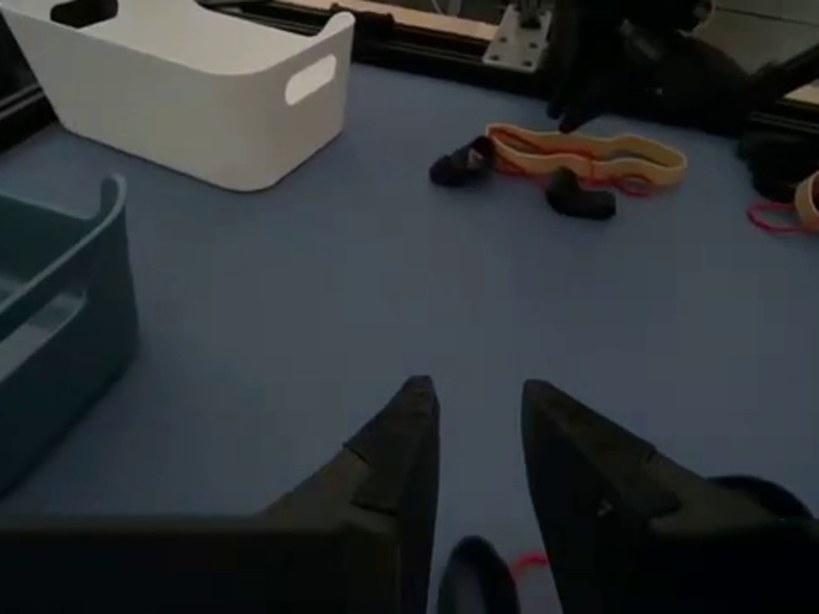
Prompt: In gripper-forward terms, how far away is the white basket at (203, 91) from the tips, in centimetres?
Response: The white basket at (203, 91): 23.1 centimetres.

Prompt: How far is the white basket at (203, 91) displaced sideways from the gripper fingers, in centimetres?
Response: Approximately 13.9 centimetres to the left.

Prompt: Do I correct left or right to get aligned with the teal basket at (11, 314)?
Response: I'd say left.

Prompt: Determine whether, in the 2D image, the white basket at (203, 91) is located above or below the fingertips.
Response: In the 2D image, the white basket at (203, 91) is above the fingertips.

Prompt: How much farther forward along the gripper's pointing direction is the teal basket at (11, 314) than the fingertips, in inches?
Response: 2.5 inches.

